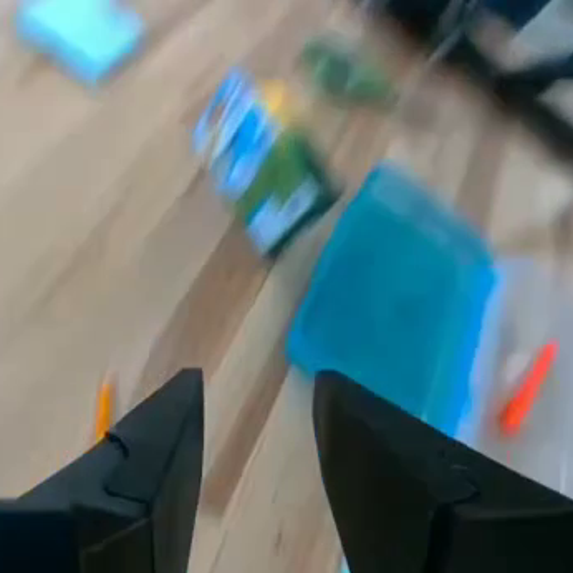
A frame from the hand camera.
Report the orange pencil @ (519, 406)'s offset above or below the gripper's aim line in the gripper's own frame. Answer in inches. down by 7.1 in
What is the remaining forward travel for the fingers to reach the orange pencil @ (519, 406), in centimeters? 30.0 cm
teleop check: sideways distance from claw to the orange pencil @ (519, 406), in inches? right by 9.6 in
